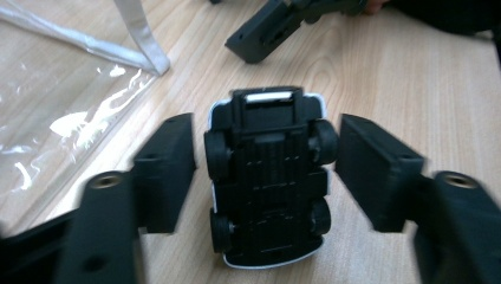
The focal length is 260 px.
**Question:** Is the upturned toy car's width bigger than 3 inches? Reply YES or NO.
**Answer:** NO

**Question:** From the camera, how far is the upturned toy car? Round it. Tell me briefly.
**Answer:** Close to 4 inches.

